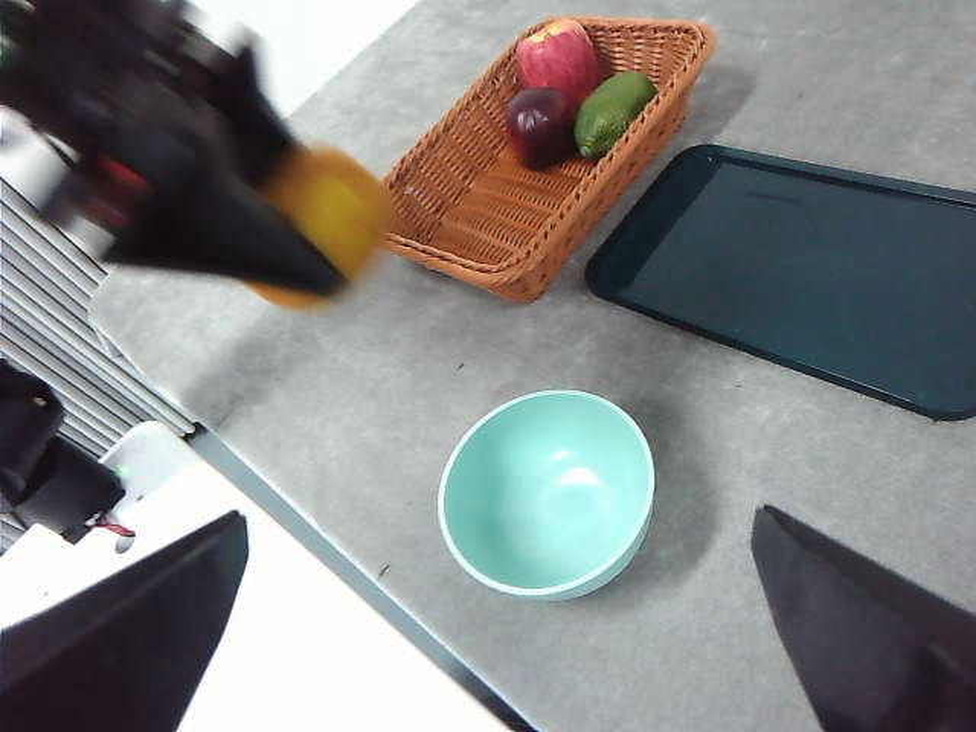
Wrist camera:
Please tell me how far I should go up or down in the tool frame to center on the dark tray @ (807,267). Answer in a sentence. Move the gripper 32 millimeters down.
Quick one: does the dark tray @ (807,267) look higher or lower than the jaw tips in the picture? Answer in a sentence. The dark tray @ (807,267) is higher in the picture.
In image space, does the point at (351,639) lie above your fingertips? No.
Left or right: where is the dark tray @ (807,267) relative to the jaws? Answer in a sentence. The answer is right.
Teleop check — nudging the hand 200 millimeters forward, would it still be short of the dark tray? yes
